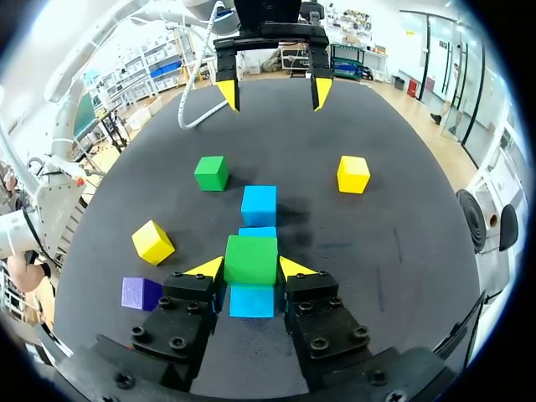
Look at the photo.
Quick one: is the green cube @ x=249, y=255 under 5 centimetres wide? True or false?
true

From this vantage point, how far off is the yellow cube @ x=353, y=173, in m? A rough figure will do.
0.17 metres

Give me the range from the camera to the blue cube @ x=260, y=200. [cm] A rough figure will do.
16 centimetres

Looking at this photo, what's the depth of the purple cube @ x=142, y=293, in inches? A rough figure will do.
4 inches

